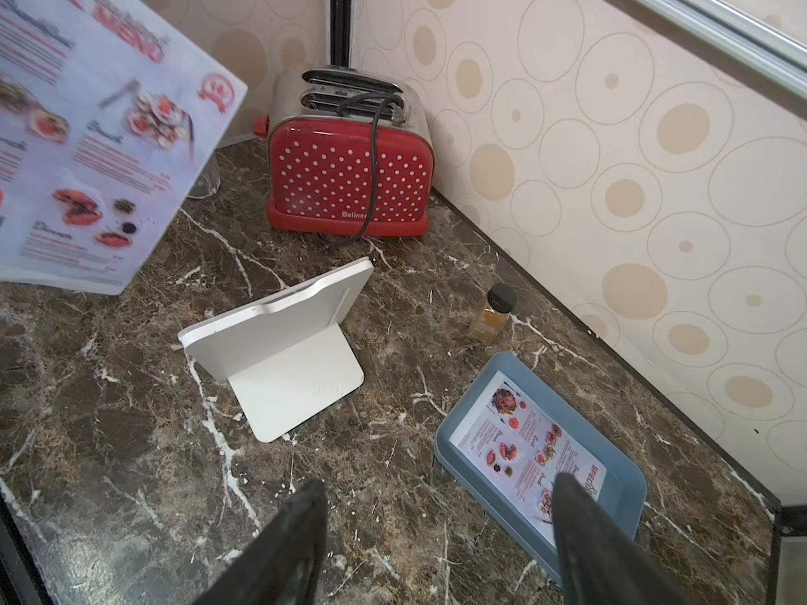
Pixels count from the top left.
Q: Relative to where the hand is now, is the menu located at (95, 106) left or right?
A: left
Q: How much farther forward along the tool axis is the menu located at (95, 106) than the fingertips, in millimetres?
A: around 176 millimetres
